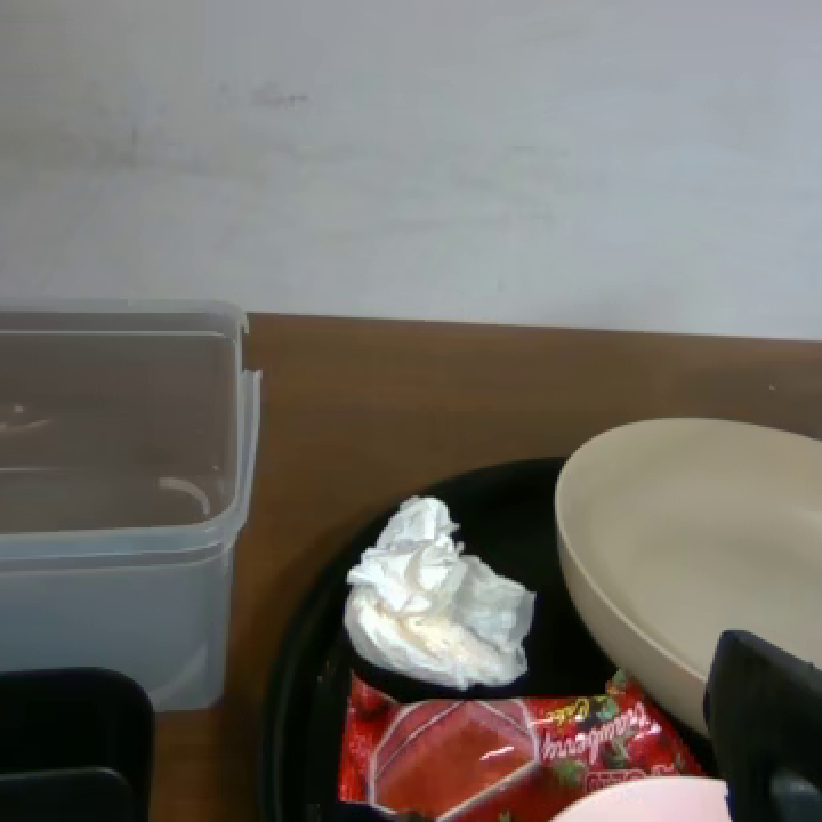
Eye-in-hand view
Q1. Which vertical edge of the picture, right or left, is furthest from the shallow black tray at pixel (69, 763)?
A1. right

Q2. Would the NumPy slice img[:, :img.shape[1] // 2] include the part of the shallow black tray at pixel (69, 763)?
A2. yes

